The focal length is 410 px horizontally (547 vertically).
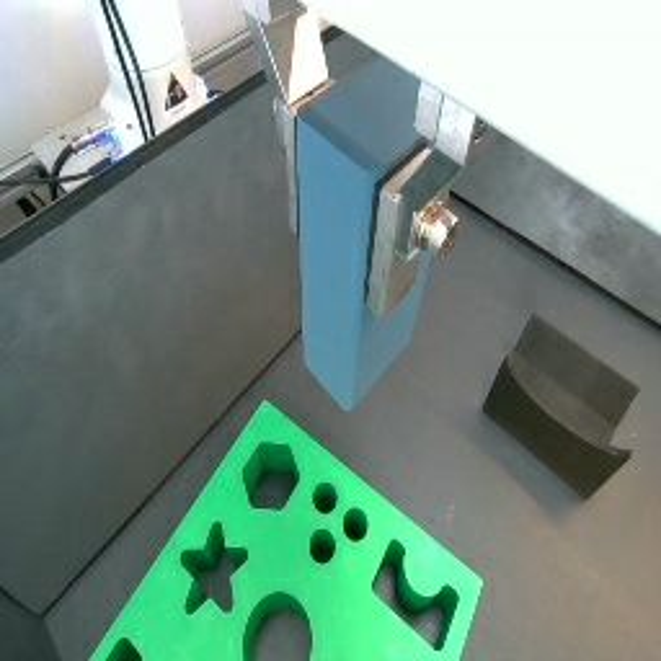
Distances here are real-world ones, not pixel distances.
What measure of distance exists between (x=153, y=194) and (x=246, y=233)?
4.03 inches

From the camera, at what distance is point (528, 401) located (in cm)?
39.8

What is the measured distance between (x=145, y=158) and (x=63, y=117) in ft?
1.787

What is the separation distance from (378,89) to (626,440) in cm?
45.8

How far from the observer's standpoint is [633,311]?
1.703ft

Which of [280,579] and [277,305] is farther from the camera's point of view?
[277,305]

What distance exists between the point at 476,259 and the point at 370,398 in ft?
0.767

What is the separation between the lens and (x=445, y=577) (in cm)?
32.6

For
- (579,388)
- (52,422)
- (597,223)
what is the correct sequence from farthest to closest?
(597,223) → (579,388) → (52,422)

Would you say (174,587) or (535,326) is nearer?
(174,587)

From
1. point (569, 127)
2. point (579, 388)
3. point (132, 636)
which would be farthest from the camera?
point (579, 388)

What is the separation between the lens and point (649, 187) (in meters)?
0.060

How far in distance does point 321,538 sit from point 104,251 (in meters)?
0.282

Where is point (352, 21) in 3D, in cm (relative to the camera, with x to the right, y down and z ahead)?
(0.6, -5.0, 8.5)

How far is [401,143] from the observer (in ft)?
0.389

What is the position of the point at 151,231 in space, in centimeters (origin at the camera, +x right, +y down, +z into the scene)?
(-17.2, -7.7, 40.5)

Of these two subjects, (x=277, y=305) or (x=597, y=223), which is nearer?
(x=277, y=305)

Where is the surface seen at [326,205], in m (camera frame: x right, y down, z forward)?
(0.001, -0.031, 0.131)

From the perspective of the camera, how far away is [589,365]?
1.456 feet

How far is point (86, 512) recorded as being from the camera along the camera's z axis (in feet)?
1.224

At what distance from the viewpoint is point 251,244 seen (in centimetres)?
46.5

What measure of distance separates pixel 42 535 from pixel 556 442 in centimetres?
48.4

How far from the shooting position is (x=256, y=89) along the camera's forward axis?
47.1 cm
